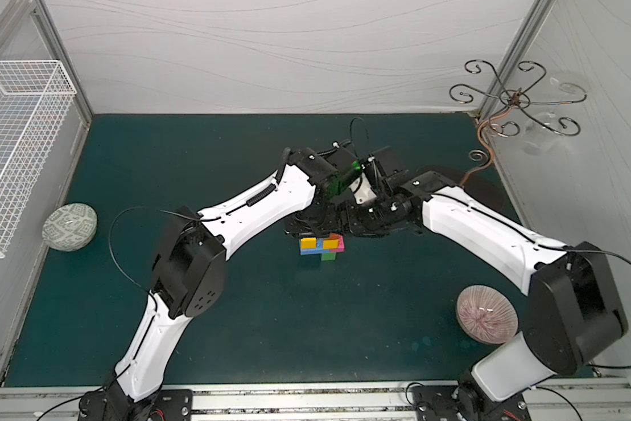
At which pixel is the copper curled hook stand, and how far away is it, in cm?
(508, 101), 82.5 cm
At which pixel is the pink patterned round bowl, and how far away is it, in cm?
(487, 315), 84.7 cm
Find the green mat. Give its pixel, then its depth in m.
(425, 306), 0.842 m
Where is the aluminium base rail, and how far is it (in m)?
(613, 408), 0.763 m
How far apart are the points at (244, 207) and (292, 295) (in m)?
0.403
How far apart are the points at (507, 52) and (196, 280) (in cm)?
102.1
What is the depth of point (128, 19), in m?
1.028
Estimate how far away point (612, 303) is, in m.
0.470
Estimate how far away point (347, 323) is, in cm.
85.4
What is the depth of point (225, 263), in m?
0.513
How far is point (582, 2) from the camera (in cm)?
89.6
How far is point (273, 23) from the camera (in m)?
1.043
